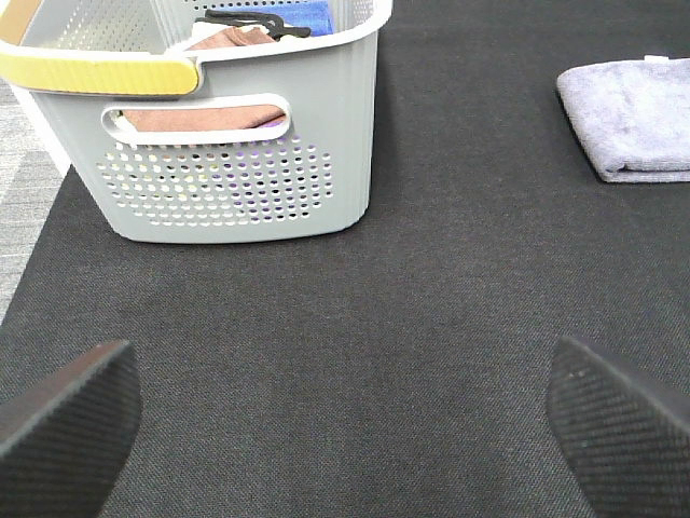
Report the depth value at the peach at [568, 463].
Not in frame.
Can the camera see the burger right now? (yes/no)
No.
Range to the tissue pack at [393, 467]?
Tissue pack not visible.
